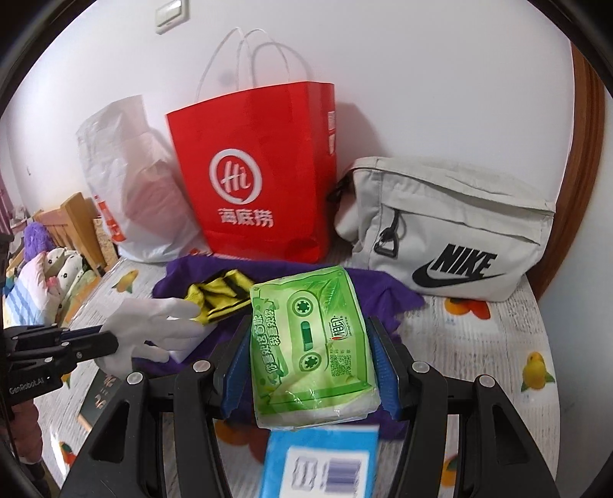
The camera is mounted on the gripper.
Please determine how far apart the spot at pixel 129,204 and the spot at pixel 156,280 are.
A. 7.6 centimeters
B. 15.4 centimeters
B
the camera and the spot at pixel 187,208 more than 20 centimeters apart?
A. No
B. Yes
B
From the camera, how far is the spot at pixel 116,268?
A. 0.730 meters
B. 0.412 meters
B
